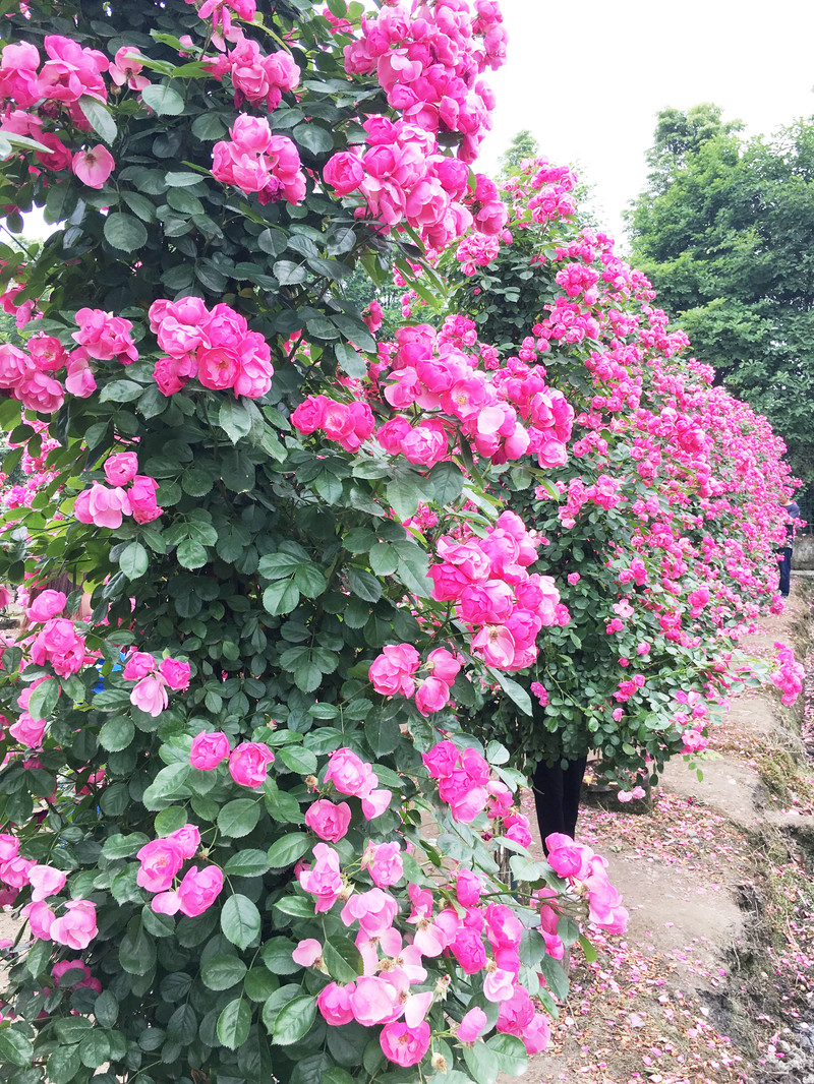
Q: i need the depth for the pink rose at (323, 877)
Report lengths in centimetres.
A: approx. 89.0 centimetres
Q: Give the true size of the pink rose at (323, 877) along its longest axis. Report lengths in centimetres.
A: approx. 7.1 centimetres
